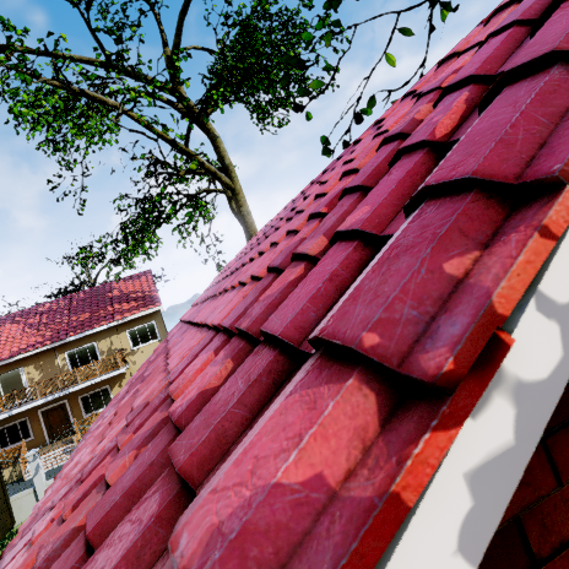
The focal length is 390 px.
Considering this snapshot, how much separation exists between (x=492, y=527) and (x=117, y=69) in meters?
27.7

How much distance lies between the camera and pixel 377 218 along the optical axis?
143 cm

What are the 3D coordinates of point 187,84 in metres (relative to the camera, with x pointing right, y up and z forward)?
(-3.38, 6.97, 12.79)

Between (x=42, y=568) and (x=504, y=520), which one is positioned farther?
(x=42, y=568)

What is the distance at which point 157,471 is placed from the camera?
1653 millimetres

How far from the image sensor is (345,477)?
691 mm

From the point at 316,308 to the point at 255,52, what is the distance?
61.2ft

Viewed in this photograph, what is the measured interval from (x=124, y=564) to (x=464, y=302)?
1.12 metres

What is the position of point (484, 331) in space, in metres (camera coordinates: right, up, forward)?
(0.34, -0.07, 0.69)

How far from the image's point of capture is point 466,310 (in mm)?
722

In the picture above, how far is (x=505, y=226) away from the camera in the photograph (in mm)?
823

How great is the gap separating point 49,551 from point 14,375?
3485 cm

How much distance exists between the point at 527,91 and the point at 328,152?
16.0 feet

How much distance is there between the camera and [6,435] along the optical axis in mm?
24523

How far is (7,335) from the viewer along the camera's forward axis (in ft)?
86.9

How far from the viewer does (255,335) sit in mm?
1805

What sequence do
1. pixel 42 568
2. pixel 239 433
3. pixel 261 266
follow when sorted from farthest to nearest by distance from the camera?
1. pixel 261 266
2. pixel 42 568
3. pixel 239 433

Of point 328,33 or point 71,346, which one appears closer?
point 328,33

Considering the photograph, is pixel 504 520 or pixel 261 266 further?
pixel 261 266

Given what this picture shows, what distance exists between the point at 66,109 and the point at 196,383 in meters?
22.4

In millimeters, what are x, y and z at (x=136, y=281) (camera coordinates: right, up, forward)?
(-11713, 357, 30567)

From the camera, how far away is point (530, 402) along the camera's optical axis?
711 mm

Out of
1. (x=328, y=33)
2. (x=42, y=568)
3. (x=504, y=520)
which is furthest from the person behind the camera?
(x=328, y=33)
